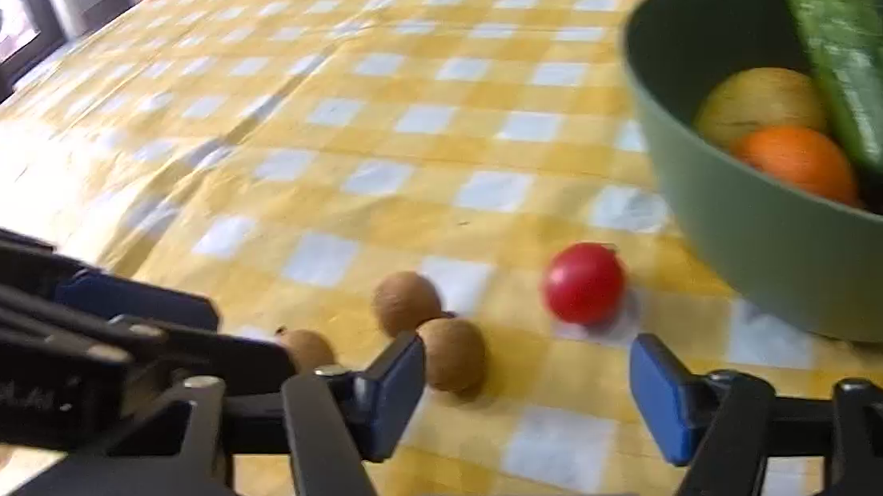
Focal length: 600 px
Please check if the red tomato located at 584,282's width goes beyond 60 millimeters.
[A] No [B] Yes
[A] No
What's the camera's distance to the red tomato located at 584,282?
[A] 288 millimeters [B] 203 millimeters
[B] 203 millimeters
